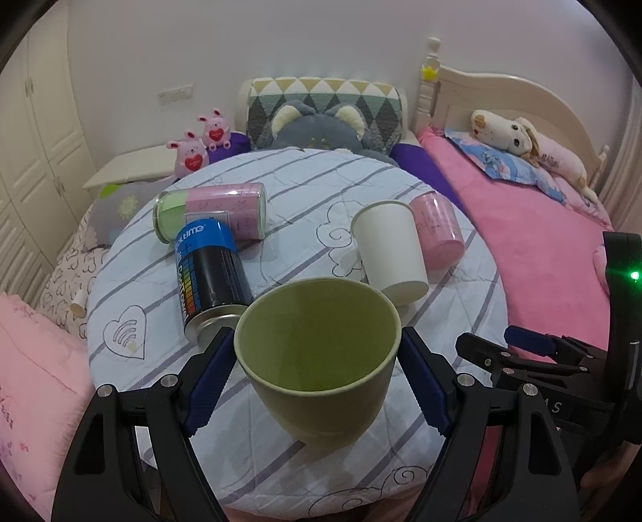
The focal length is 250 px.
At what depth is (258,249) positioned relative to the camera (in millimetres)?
278

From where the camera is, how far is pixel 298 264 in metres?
0.266

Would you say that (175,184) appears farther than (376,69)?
No

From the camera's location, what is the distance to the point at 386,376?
0.289 ft

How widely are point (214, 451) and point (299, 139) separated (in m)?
0.899

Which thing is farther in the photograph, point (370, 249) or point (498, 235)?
point (498, 235)

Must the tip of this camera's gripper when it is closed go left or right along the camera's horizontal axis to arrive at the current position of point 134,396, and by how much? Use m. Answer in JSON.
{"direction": "left", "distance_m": 0.063}

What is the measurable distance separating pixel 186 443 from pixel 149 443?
0.169m

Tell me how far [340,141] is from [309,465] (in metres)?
0.906

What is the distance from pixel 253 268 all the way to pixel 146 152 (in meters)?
1.454

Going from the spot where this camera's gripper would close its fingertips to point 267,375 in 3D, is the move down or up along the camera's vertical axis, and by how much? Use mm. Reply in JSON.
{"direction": "down", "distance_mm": 24}

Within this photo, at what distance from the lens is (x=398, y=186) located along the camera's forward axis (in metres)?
0.375

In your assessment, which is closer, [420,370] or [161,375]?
[420,370]

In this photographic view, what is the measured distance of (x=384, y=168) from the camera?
41.5 centimetres

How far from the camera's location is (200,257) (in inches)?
7.43

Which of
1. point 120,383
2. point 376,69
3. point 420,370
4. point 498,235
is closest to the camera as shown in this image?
point 420,370

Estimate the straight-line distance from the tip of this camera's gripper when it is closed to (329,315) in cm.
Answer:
1.0

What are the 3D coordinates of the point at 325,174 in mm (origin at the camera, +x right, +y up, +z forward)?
(16, 148, 393)

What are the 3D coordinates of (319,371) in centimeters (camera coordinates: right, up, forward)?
(0.3, -6.7, 14.5)

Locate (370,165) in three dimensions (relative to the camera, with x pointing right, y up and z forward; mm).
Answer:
(101, 181, 420)

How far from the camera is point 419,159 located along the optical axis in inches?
30.89

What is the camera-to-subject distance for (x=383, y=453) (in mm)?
141

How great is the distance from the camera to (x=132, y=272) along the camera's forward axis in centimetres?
24.6

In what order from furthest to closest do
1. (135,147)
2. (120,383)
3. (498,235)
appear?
(135,147), (498,235), (120,383)

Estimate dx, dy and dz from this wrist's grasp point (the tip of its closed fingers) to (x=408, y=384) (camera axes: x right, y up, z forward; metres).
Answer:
(0.077, -0.065, 0.047)

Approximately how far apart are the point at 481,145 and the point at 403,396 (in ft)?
3.555

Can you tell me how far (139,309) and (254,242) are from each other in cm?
15.6
